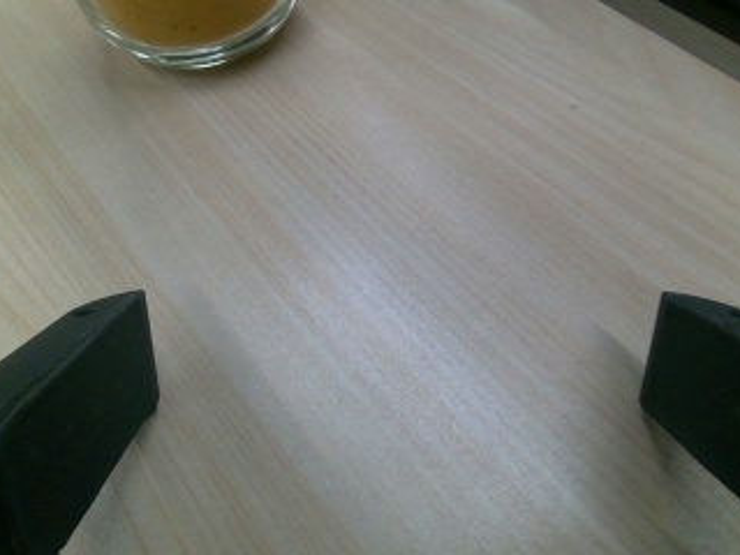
Along the viewing direction, how far away is the spot at x=109, y=72?
[1] 0.124m
[2] 0.084m
[3] 0.267m
[4] 0.182m
Answer: [4] 0.182m
Is the spot at x=563, y=220 less than 0.3m away from where the picture was taken?
[1] Yes
[2] No
Answer: [1] Yes
At what distance from the camera does the spot at x=734, y=200 appear?
[1] 0.158m
[2] 0.073m
Answer: [1] 0.158m
Give the depth of the spot at x=630, y=440 relative to the camera.
[1] 0.033m
[2] 0.065m
[3] 0.127m
[4] 0.017m
Answer: [3] 0.127m
Could you estimate how far the spot at x=655, y=361 is from the camera?
[1] 0.249m
[2] 0.407m
[3] 0.153m
[4] 0.094m
Answer: [4] 0.094m
What depth would a depth sensor at the camera report for the spot at x=410, y=33?
[1] 0.366m
[2] 0.191m
Answer: [2] 0.191m
